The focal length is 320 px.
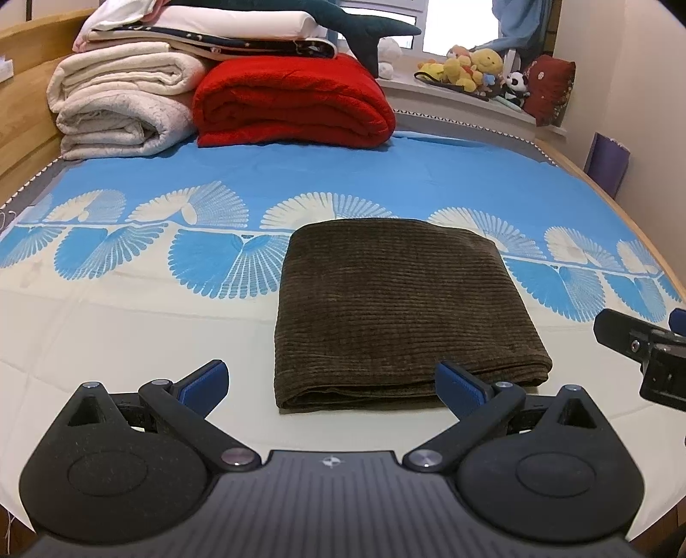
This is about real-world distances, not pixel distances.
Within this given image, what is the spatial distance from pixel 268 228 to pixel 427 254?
0.932 ft

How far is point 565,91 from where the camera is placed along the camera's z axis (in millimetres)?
975

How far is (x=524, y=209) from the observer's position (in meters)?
0.70

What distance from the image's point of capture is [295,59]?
0.71 m

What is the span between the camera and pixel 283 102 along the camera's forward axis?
0.73 meters

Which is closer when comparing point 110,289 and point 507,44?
point 110,289

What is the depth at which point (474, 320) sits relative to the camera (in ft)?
1.22

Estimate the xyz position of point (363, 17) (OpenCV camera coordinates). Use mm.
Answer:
(90, -831, 707)

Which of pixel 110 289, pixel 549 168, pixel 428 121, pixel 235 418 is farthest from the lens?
pixel 428 121

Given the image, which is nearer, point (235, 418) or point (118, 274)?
point (235, 418)

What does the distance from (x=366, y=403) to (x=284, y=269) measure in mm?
202

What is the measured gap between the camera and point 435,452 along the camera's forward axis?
6.2cm

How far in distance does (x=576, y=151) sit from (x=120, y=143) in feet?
6.27

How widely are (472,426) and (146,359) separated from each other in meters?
0.39

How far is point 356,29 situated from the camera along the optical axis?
736 millimetres

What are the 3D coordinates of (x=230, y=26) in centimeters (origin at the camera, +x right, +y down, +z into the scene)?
(-30.0, -75.8, 65.0)

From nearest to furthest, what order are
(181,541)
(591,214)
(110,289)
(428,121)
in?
(181,541)
(110,289)
(591,214)
(428,121)

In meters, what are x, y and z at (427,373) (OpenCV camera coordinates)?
(0.097, 0.088, 0.310)

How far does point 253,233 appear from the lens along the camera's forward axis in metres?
0.54

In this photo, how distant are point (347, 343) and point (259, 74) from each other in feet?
2.36

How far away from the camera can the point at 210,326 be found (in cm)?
39.3

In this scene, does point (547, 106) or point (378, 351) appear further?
point (547, 106)

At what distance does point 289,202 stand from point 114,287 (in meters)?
0.37
